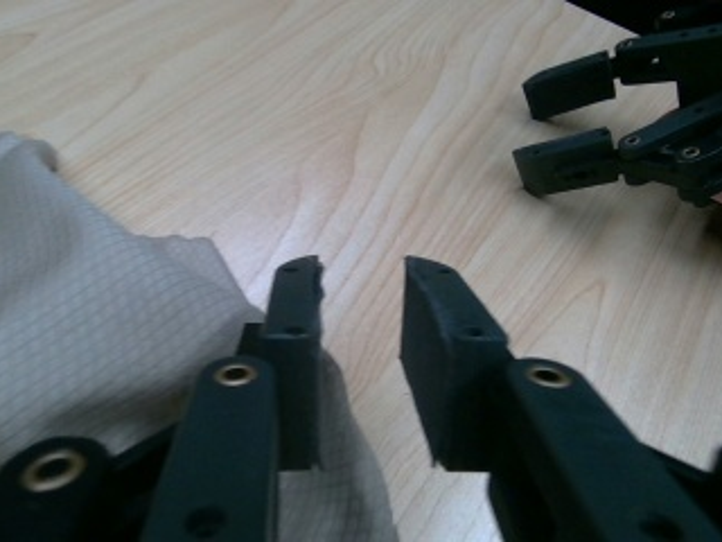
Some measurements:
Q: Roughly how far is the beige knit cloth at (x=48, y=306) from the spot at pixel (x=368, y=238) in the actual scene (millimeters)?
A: 122 mm
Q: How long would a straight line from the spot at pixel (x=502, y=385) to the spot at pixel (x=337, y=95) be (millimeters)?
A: 214 mm
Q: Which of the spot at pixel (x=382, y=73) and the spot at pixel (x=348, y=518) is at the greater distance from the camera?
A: The spot at pixel (x=382, y=73)
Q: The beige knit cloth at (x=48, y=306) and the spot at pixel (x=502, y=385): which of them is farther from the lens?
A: The beige knit cloth at (x=48, y=306)
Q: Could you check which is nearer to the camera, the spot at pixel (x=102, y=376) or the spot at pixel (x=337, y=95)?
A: The spot at pixel (x=102, y=376)
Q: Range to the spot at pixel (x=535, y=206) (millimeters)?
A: 237 mm
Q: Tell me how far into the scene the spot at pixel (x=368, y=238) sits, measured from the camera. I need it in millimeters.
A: 206 mm
